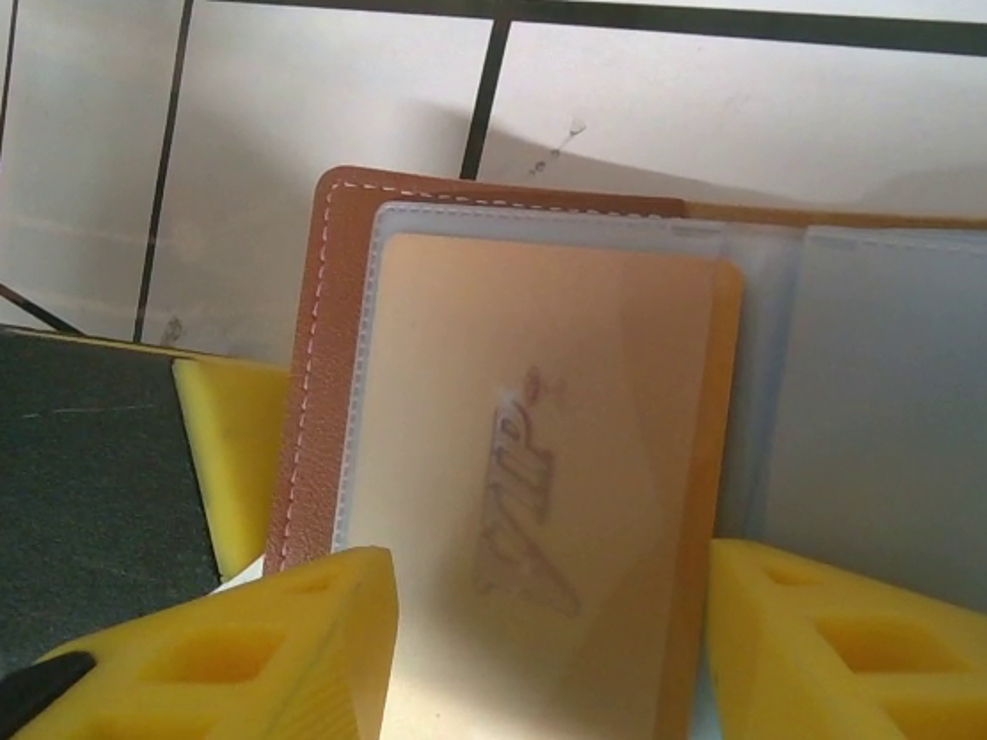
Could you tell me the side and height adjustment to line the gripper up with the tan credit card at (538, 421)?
left 0.1 centimeters and up 1.7 centimeters
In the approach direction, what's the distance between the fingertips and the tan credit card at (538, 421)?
1.2 centimeters
